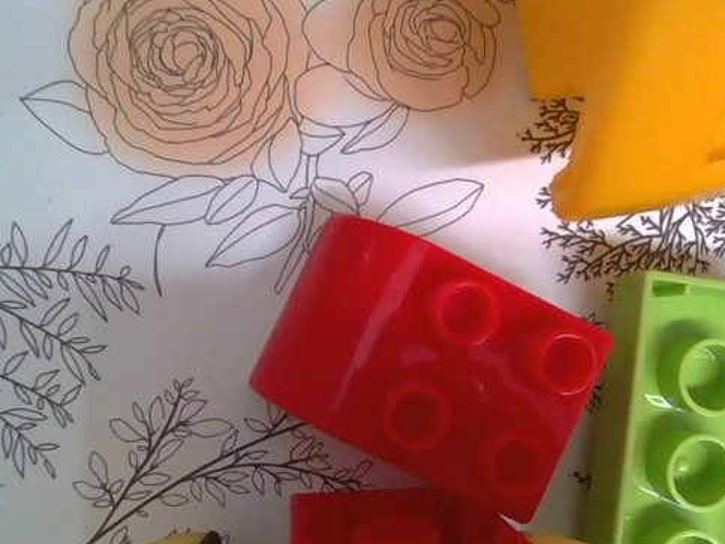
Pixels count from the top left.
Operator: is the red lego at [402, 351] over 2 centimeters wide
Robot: Yes
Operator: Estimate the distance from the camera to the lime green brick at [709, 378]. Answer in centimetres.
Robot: 10.0 centimeters
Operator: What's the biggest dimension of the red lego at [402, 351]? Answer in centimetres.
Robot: 4.8 centimeters
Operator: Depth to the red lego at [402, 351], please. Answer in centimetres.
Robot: 8.5 centimeters
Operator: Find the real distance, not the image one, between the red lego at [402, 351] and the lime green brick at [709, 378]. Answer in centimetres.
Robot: 5.7 centimeters
